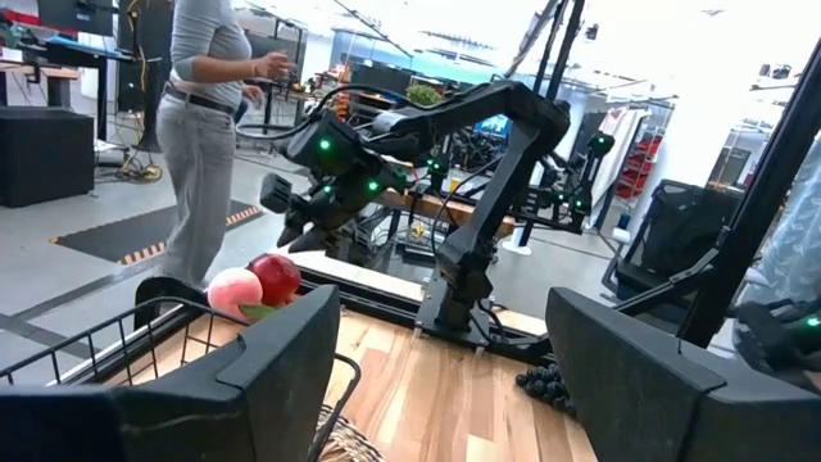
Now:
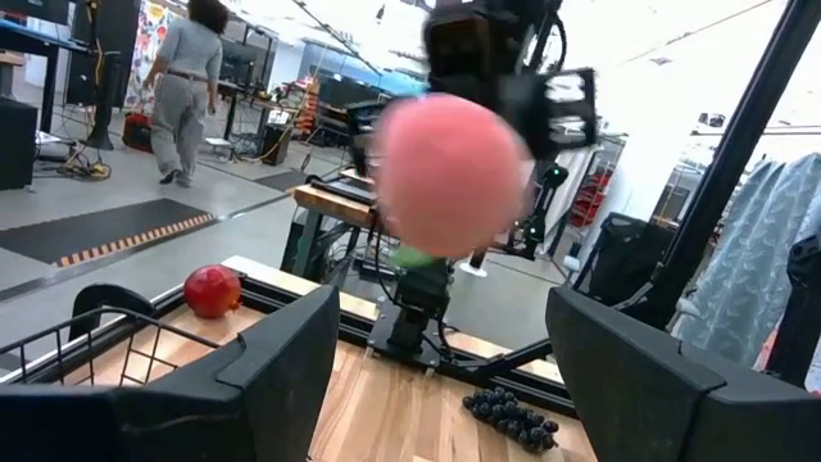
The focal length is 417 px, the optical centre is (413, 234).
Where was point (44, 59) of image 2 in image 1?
[95, 71]
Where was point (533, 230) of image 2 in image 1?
[578, 203]
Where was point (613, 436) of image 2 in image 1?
on the gripper
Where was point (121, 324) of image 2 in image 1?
[179, 312]
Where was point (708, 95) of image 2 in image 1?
[771, 44]
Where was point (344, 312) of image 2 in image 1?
[390, 295]
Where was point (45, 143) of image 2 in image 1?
[103, 150]
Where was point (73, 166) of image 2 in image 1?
[129, 170]
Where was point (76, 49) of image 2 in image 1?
[122, 58]
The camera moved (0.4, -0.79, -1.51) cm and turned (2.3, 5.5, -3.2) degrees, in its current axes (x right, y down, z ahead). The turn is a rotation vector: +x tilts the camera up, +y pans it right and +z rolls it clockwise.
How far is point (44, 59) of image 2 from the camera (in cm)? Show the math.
In image 1: (95, 71)
Lens distortion: small
Without the rotation = (95, 71) rotated by (-2.3, -5.5, 3.2) degrees = (43, 58)
Disparity in x = 43 - 44 = -1 px, too small to triangulate
Estimated depth ≈ 347.3 cm
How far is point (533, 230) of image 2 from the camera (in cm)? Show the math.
In image 1: (578, 203)
Lens distortion: small
Without the rotation = (578, 203) rotated by (-2.3, -5.5, 3.2) degrees = (534, 228)
Disparity in y = 228 - 230 = -2 px, too small to triangulate
Estimated depth ≈ 177.2 cm
